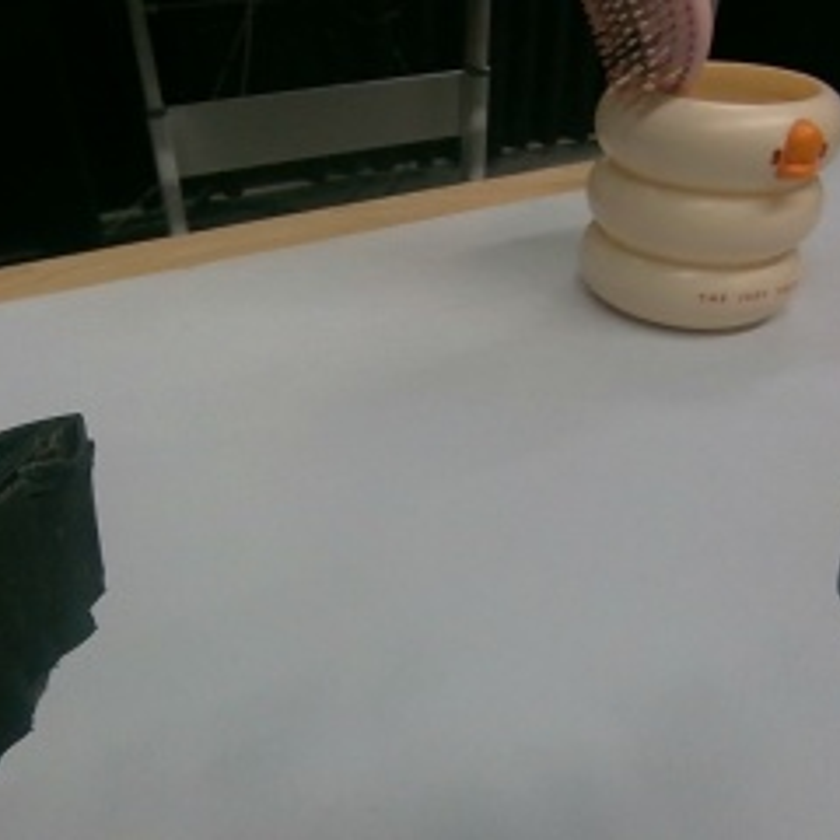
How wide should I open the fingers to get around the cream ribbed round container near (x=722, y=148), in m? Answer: 0.10m.
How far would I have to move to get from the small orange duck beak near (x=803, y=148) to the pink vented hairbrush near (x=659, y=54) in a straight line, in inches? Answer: 3in.
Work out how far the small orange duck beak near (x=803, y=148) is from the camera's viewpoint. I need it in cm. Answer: 29cm.
